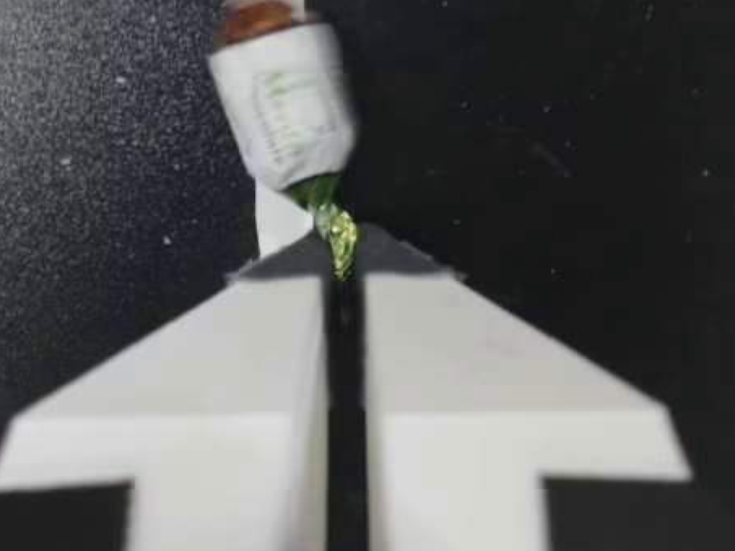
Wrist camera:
(1) distance camera pixel (x=417, y=218)
Give it in cm. Roughly is fine. Just the number.
Solution: 16
(2) distance camera pixel (x=543, y=321)
Give it in cm. Roughly is fine. Just the number.
Solution: 16
(3) distance camera pixel (x=592, y=44)
Give it in cm. Roughly is fine. Just the number.
Solution: 15
(4) distance camera pixel (x=34, y=90)
Give it in cm. Roughly is fine. Just the number.
Solution: 15
(5) distance camera pixel (x=534, y=296)
Give it in cm. Roughly is fine. Just the number.
Solution: 16
(6) distance camera pixel (x=256, y=182)
Give it in cm. Roughly is fine. Just the number.
Solution: 15
(7) Give the depth of pixel (x=252, y=57) relative to the camera. Give it in cm. Roughly is fine. Just the number.
Solution: 13
(8) Could you tell me how far apart pixel (x=592, y=44) and pixel (x=256, y=182) really are? Give it in cm. Roughly is fine. Just the number.
Solution: 5
